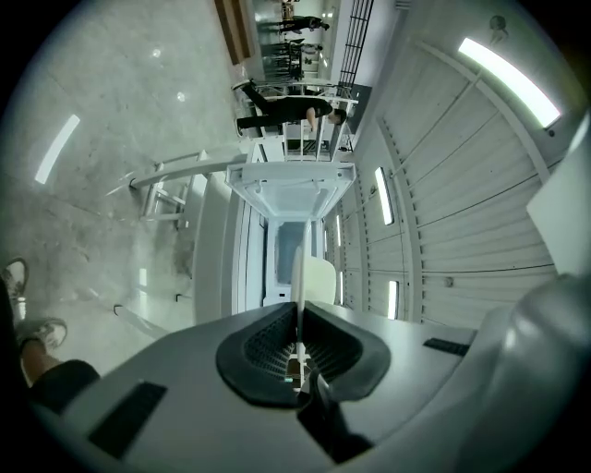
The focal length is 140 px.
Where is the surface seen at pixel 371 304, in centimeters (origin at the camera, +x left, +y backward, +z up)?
(-194.9, -321.4, -186.1)

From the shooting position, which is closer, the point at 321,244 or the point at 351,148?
the point at 321,244

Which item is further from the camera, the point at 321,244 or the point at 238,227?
the point at 321,244

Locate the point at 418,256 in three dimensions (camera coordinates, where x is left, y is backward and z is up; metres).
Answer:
(-1.933, -1.813, -0.359)

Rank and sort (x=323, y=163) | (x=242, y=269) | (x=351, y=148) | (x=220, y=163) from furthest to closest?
(x=351, y=148), (x=220, y=163), (x=242, y=269), (x=323, y=163)

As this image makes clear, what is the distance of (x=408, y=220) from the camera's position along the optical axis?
1941 millimetres

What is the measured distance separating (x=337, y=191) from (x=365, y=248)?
382.2 cm

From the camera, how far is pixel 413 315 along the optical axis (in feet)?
5.407

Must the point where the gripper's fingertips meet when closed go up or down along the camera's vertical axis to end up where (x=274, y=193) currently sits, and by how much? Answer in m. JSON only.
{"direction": "up", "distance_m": 0.148}

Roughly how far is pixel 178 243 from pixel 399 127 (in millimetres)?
3685

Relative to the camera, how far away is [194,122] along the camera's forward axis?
873mm

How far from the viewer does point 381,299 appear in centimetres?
278.9

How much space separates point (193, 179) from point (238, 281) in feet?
1.810

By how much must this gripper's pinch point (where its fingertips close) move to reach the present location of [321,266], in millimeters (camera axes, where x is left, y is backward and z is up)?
(-17, -29, 20)

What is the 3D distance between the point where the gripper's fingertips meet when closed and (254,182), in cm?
22.1

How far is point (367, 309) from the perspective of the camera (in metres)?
3.321

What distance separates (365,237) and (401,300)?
1.937m

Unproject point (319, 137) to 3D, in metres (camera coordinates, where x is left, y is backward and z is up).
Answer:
(-0.498, -2.749, 2.169)

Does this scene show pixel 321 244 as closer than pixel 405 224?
Yes

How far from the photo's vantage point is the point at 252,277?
43.8 cm

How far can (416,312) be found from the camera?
1646 millimetres

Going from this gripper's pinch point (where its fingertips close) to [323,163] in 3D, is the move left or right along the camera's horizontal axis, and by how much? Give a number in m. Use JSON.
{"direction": "right", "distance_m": 0.038}

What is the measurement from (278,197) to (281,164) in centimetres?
12.4

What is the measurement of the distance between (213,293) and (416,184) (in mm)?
2843

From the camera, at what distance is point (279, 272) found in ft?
1.943

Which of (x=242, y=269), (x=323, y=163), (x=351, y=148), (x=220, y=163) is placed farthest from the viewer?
(x=351, y=148)

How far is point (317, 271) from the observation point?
13.5 cm
